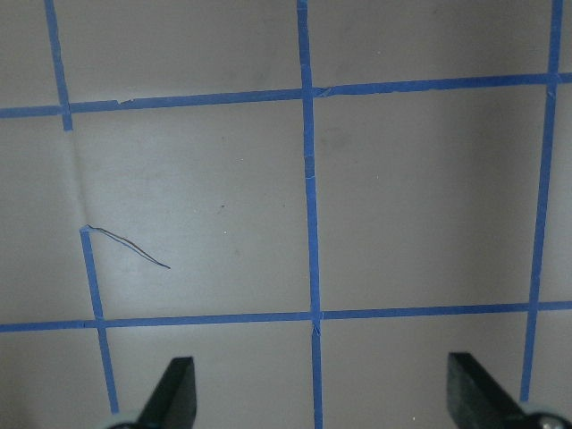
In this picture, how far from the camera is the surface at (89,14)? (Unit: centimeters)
40.1 centimeters from the camera.

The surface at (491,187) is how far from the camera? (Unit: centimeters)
Maybe 42.9 centimeters.

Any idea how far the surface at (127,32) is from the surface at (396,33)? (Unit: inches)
Approximately 10.2 inches.

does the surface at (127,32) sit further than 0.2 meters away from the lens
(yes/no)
yes

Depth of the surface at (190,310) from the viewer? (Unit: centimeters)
Roughly 47.1 centimeters from the viewpoint.

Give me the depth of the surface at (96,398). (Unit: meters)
It's about 0.502 meters away.

